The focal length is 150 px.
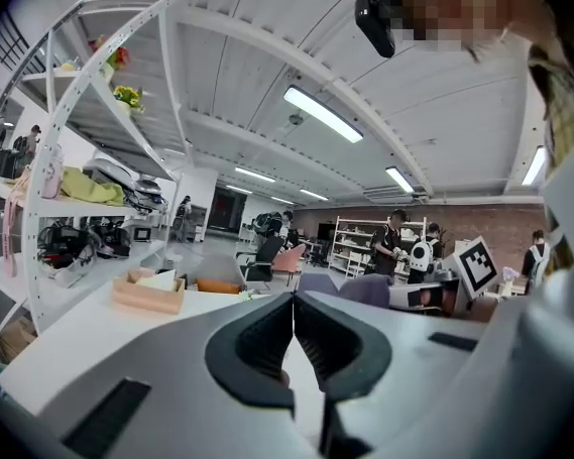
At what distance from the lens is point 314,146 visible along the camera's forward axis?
9.550 feet

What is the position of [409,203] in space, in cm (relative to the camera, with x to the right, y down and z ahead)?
(355.8, -71.1, 368.2)

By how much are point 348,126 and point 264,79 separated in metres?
1.28

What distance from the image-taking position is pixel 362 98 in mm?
1424

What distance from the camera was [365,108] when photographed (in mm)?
1456

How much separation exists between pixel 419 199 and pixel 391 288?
465.5 cm

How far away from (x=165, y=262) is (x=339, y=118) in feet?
9.71

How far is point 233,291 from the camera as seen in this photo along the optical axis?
1.14 metres

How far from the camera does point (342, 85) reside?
124.0cm

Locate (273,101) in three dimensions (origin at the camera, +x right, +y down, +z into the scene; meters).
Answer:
(-0.207, -1.931, 1.849)

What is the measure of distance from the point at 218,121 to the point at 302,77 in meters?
1.89

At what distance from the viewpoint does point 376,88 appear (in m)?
1.21

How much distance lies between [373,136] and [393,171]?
788 mm

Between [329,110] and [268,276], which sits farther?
[268,276]

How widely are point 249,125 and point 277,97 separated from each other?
99.7 cm

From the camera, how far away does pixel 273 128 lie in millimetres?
2556

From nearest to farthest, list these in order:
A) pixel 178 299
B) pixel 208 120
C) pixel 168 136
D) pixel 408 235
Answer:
pixel 178 299 < pixel 168 136 < pixel 208 120 < pixel 408 235

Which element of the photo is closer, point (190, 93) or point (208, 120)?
point (190, 93)

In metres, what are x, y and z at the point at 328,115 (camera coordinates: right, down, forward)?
(0.499, -1.371, 1.515)

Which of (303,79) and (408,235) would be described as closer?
(303,79)

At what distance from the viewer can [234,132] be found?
259.6 cm

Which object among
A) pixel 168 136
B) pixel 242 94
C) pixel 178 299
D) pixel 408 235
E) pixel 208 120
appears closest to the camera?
pixel 178 299

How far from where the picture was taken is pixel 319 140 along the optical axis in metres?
2.65
